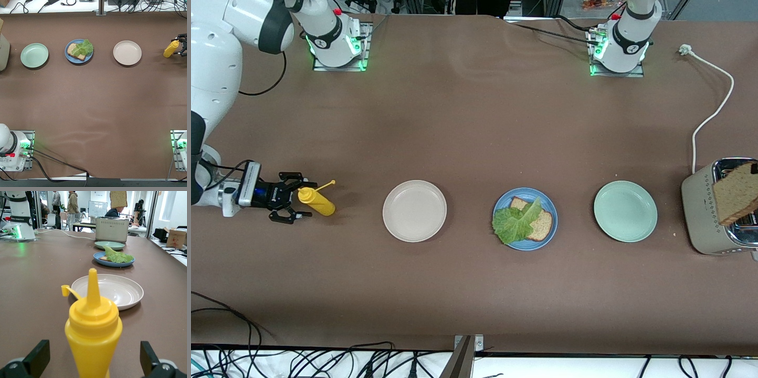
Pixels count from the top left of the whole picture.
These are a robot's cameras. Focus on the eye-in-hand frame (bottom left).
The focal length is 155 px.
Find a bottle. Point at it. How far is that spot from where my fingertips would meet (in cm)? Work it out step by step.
Where the fingertips would meet: at (96, 343), depth ≈ 16.4 cm
Bottle: at (93, 331), depth ≈ 10.7 cm
Forward = object depth − fingertip depth = 10.7 − 16.4 = -5.7 cm
Right of the fingertips ≈ 0.2 cm
Down from the fingertips ≈ -3.0 cm
Distance = √(forward² + right² + down²) = √((-5.7)² + 0.2² + (-3.0)²) = 6.4 cm
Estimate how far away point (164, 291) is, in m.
0.497
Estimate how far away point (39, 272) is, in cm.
55.5
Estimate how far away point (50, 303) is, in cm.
38.2
